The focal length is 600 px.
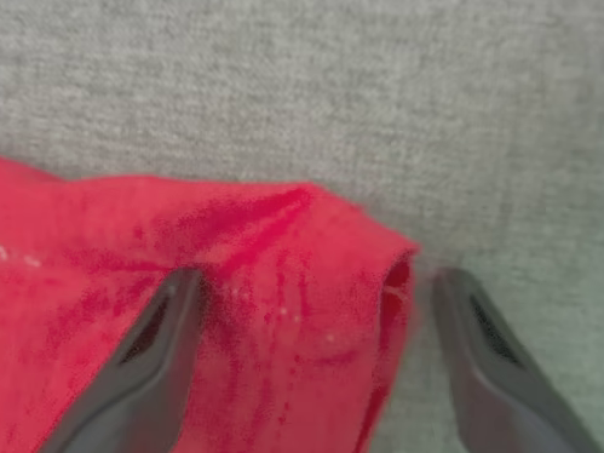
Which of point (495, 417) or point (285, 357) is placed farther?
point (285, 357)

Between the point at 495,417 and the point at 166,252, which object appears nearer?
the point at 495,417

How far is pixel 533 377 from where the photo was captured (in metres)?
0.077

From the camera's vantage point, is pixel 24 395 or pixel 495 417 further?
pixel 24 395

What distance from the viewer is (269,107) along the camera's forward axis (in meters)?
0.099

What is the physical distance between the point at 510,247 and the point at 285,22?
0.052 m

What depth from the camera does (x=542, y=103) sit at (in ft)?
0.302

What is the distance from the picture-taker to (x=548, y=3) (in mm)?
93

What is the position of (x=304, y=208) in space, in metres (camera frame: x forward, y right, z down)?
(0.097, 0.000, -0.003)

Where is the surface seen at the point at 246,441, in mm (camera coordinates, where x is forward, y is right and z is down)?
(97, -9, 36)

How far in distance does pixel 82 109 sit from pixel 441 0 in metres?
0.063

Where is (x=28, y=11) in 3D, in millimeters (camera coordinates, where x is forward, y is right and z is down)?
(108, -49, -39)

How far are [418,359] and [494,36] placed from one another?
0.053 meters

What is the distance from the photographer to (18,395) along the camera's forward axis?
10.4 cm

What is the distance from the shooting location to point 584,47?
92 mm

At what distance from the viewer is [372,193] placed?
95mm

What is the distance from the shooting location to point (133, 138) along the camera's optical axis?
103 millimetres

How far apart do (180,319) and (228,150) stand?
29 millimetres

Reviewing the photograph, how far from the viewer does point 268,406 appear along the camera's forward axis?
3.80 inches
